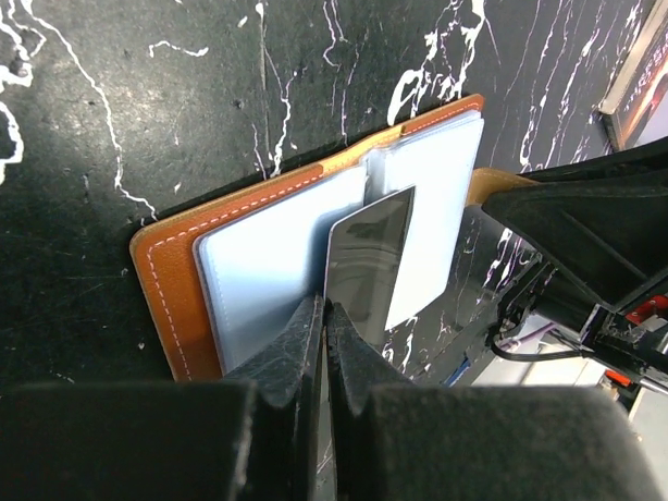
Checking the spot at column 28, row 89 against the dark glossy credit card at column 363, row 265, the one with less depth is the spot at column 28, row 89.
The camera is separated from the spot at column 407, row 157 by 0.151 m.
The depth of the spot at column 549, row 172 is 0.216 m.
